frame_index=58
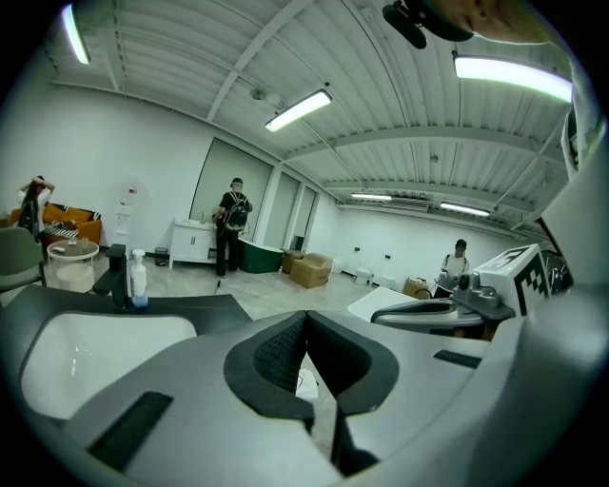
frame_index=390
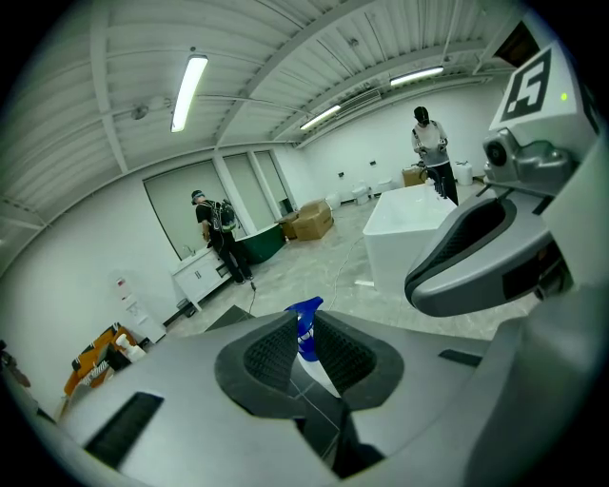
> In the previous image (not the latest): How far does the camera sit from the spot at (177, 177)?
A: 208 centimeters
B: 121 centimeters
A
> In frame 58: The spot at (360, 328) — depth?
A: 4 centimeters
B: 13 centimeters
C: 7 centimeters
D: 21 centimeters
C
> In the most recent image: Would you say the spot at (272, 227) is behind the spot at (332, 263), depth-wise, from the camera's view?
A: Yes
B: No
A
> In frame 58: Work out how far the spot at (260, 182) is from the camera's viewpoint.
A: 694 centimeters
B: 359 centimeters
B
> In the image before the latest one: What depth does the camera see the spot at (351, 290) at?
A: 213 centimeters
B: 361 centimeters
B
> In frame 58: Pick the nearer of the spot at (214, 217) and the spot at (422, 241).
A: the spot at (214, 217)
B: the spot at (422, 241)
A
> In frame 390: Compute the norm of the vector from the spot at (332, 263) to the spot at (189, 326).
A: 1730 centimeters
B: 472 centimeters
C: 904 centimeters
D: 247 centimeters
D
